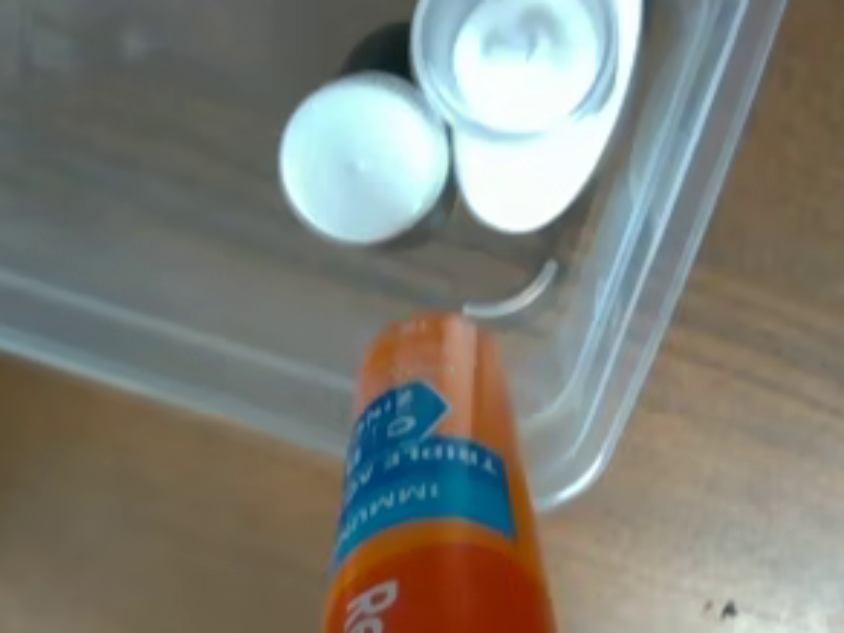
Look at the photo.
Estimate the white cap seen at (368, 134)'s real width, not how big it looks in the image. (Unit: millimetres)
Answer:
31 mm
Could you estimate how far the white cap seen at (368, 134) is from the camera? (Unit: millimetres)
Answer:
169 mm
